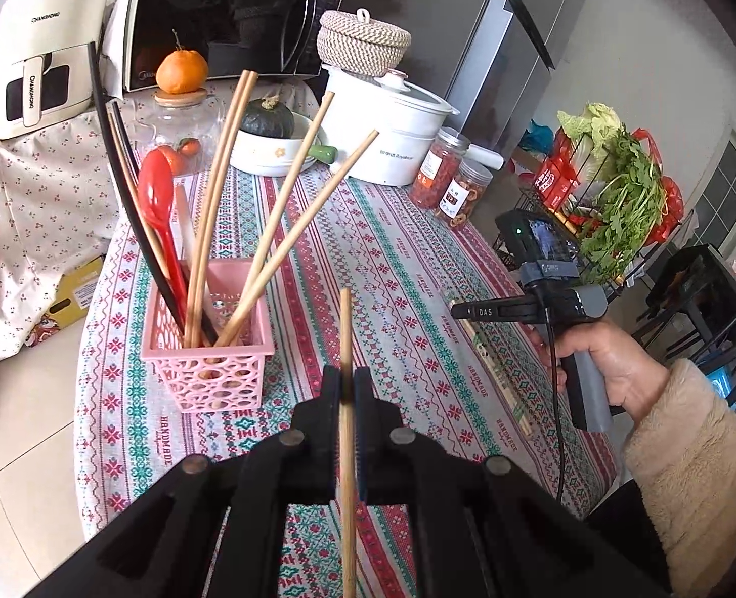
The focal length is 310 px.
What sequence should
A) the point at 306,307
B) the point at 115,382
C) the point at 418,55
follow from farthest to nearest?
1. the point at 418,55
2. the point at 306,307
3. the point at 115,382

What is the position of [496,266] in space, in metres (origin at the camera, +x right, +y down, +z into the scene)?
(0.218, -0.054, 0.494)

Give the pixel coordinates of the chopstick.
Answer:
(345, 384)

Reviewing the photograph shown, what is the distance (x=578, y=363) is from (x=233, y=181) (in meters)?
0.494

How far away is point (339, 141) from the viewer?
47.3cm

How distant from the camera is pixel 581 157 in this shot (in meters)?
0.436

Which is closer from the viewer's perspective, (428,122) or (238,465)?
(238,465)

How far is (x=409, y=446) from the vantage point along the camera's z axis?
72 millimetres

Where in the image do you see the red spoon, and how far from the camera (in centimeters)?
(154, 201), 13.9 centimeters

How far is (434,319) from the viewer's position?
0.367 m

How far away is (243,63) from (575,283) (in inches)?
25.96

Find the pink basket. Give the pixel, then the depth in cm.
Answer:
[207, 374], 17.4 cm

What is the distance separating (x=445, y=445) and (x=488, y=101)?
782 millimetres

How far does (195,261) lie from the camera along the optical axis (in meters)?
0.160

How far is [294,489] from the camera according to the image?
0.063m

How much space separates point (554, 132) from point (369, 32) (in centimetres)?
258.6

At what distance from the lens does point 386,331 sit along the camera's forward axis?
332 mm

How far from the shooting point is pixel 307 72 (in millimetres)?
572

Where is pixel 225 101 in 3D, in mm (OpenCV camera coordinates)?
(-294, -423, 514)

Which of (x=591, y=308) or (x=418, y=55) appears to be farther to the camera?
(x=418, y=55)
